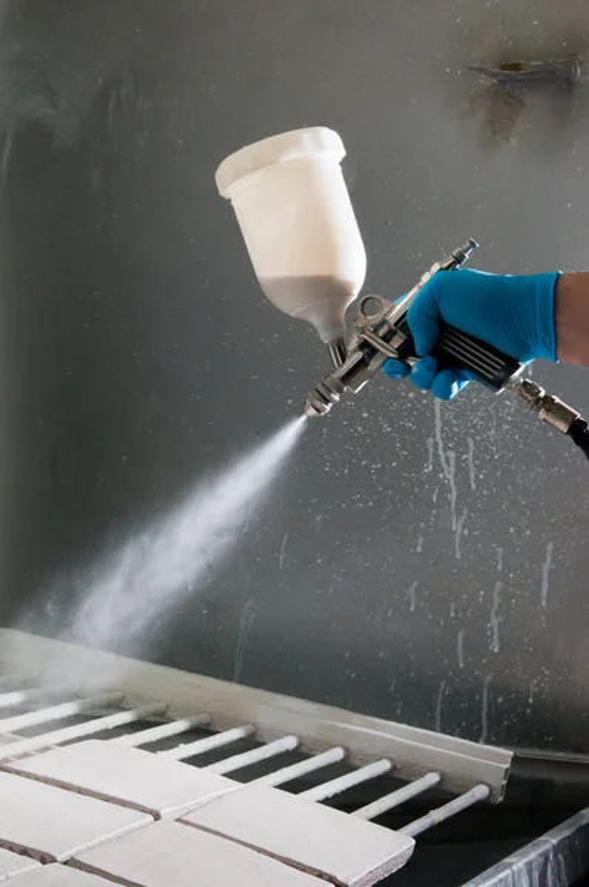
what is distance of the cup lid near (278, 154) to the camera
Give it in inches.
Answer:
Roughly 52.2 inches.
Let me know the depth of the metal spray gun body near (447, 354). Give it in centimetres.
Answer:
Maybe 134.1 centimetres.
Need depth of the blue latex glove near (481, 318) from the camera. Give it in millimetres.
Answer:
The blue latex glove near (481, 318) sits about 1305 millimetres away.
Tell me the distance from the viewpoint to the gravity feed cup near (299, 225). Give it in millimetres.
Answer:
1324 millimetres.
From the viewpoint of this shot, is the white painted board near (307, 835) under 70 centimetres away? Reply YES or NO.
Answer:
NO
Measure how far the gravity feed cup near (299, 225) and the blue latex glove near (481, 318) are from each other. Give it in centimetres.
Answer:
Just about 16.0 centimetres.
